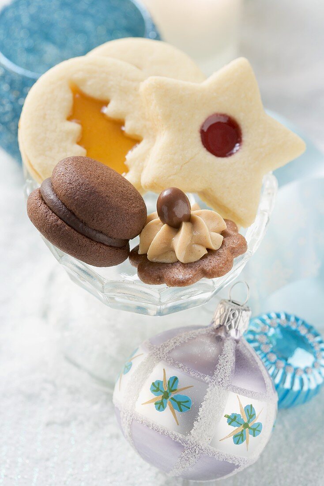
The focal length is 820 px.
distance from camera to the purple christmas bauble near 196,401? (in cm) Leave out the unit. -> 31
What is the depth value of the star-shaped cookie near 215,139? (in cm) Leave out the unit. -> 33
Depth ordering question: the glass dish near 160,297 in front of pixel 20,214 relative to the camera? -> yep
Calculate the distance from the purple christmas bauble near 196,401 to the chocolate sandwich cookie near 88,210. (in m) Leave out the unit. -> 0.08
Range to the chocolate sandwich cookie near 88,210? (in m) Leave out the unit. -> 0.29
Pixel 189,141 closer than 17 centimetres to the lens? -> nope
